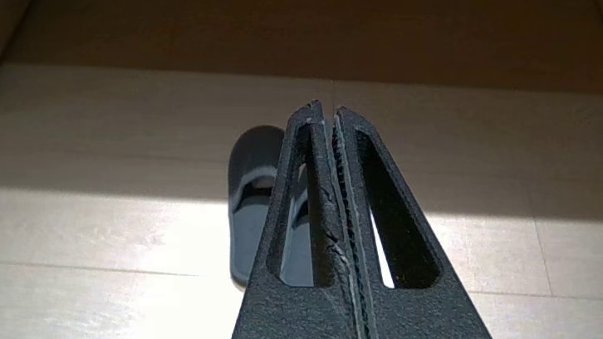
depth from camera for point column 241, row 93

938 mm

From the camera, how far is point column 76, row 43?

990 mm

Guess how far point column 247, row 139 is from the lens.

861 mm

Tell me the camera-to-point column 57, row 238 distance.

776 mm

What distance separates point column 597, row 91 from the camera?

965 mm

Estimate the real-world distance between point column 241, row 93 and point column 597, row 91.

639 mm

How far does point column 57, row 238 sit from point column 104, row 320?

150 mm

